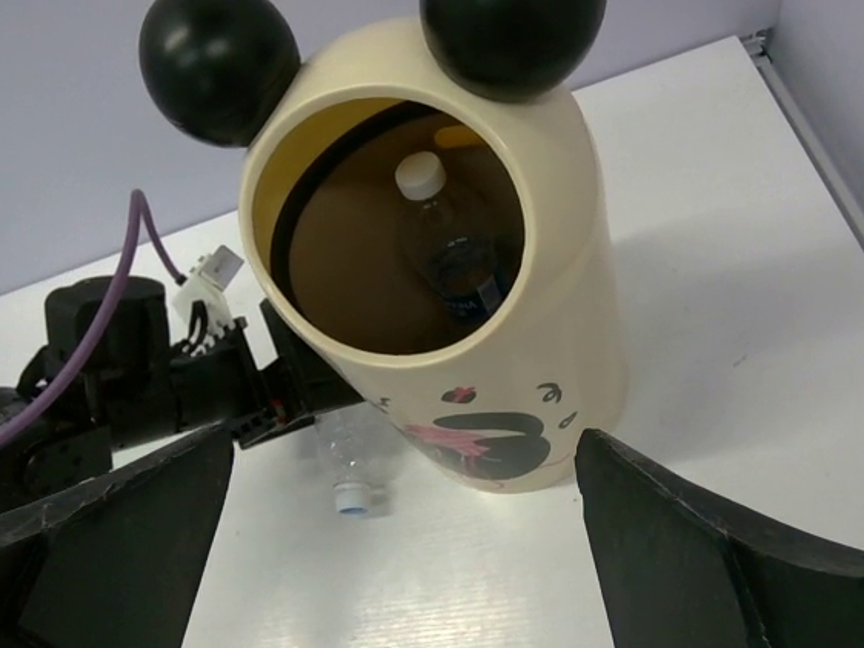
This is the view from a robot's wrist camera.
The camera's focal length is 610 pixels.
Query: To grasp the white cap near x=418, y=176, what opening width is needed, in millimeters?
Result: 32 mm
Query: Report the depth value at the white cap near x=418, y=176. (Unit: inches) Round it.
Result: 15 in
